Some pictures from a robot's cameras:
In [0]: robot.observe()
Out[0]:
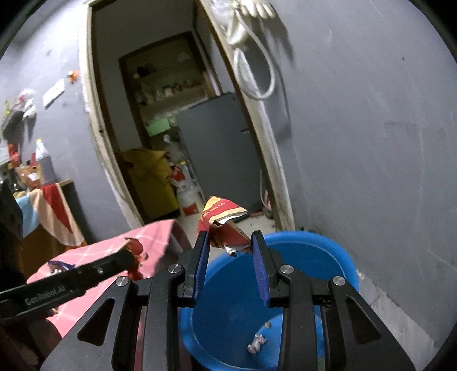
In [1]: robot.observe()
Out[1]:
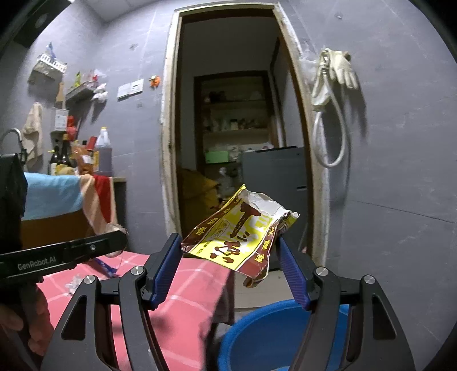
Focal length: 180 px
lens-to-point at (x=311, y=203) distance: 80.9 cm
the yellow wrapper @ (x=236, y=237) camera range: 10.1 cm
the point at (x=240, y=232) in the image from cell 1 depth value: 10.3 cm
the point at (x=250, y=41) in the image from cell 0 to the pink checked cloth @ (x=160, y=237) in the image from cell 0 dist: 79.9 cm
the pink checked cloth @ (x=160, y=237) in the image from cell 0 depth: 31.6 cm
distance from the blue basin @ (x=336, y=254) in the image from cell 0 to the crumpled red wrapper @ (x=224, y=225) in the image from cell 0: 20.7 cm
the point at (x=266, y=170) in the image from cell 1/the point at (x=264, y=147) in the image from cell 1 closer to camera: the point at (x=266, y=170) in the image from cell 1
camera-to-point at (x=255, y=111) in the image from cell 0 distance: 71.4 cm
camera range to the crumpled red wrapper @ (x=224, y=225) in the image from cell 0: 10.7 cm
